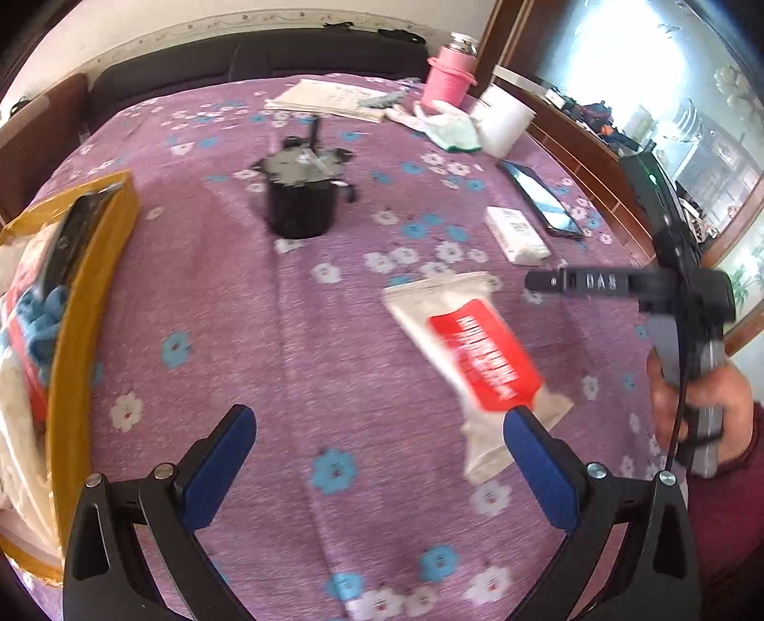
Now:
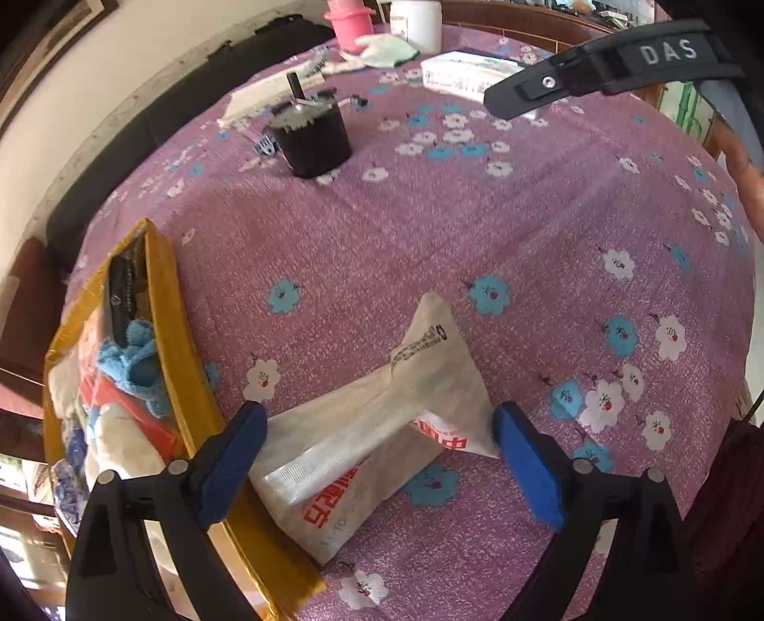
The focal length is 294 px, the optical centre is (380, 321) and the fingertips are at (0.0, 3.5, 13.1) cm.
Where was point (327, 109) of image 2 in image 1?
[323, 178]
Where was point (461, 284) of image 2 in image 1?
[315, 446]
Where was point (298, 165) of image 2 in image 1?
[272, 214]
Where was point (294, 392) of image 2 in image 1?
[142, 441]
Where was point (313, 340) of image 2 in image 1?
[175, 410]
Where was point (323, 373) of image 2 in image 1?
[169, 443]
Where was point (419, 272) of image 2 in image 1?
[287, 411]
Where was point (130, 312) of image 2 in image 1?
[68, 261]
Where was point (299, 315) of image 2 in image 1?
[177, 378]
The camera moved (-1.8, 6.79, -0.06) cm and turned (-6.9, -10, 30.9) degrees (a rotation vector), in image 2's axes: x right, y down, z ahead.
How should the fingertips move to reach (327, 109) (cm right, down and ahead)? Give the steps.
Match in image 1: (323, 178)
Lens distortion: too large to triangulate
Depth ≈ 17.4 cm
Right of the camera ≈ -4.0 cm
Down from the camera ≈ -15.7 cm
Offset = (right, down, depth) - fingertips = (-4.0, -15.7, 17.4) - (0.0, 3.5, 13.1) = (-4.0, -19.2, 4.3) cm
Would the fingertips close on that exact spot? no
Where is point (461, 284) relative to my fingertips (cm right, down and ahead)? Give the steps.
Match in image 1: (315, 446)
Lens distortion: too large to triangulate
Depth ≈ 14.7 cm
Right of the camera ≈ 4.2 cm
Down from the camera ≈ -1.9 cm
Offset = (right, down, depth) - fingertips = (4.2, -1.9, 14.7) - (0.0, 3.5, 13.1) = (4.2, -5.4, 1.6) cm
Would the fingertips close on that exact spot? no
